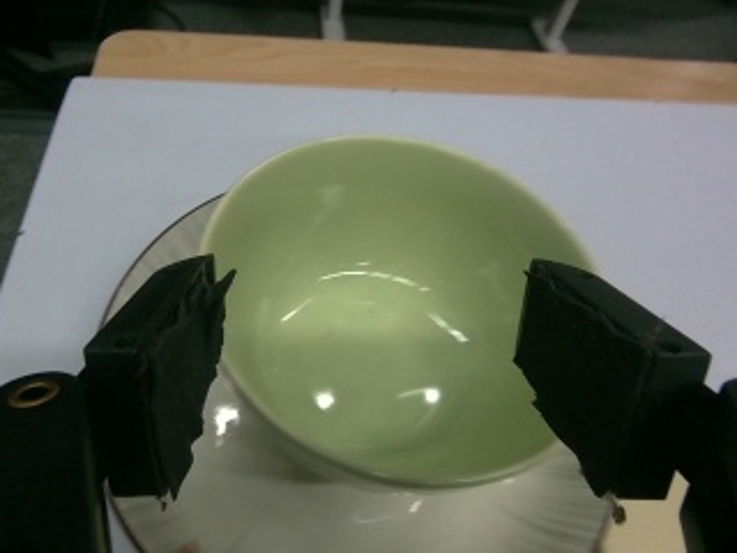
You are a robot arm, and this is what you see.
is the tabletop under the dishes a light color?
Yes, it's light.
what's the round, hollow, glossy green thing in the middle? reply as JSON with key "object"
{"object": "bowl"}
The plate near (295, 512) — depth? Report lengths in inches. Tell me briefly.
Roughly 6.4 inches from the viewpoint.
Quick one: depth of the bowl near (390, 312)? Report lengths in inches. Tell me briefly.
8.5 inches or so.
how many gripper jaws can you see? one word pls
Two
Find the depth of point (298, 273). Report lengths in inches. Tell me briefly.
Roughly 7.8 inches from the viewpoint.
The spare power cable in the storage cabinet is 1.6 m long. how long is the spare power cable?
1.6 m
